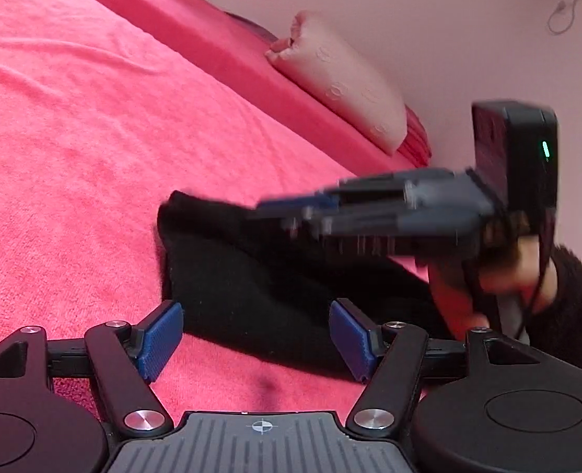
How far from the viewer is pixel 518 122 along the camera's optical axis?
0.610ft

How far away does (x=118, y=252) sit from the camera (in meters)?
0.202

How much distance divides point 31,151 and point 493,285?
0.301 m

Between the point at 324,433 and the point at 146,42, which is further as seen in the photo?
the point at 146,42

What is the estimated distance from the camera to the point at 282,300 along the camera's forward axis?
24.9 centimetres

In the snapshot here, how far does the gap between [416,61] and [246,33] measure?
0.832 m

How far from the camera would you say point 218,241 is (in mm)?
252

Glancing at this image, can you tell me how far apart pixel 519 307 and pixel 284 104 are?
863 millimetres

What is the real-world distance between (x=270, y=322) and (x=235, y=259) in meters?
0.048

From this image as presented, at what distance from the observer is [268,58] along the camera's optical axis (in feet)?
3.657

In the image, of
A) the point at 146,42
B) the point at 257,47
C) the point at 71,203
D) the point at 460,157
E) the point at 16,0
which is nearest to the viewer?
the point at 71,203

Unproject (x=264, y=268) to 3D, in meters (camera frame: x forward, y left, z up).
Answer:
(0.259, 0.018, -0.021)

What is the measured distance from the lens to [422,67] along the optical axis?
1.625 m

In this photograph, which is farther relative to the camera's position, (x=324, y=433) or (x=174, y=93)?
(x=174, y=93)

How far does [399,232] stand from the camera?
0.202 meters

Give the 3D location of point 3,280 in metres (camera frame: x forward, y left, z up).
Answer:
(0.133, 0.121, -0.021)

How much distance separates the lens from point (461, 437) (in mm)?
55

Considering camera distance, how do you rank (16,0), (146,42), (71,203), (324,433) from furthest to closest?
(146,42) → (16,0) → (71,203) → (324,433)

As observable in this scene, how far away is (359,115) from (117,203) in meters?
1.021

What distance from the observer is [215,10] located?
1.189m

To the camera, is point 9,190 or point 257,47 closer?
point 9,190

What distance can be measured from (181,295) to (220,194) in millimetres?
151

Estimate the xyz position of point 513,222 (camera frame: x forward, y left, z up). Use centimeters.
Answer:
(20.8, -13.4, 0.6)
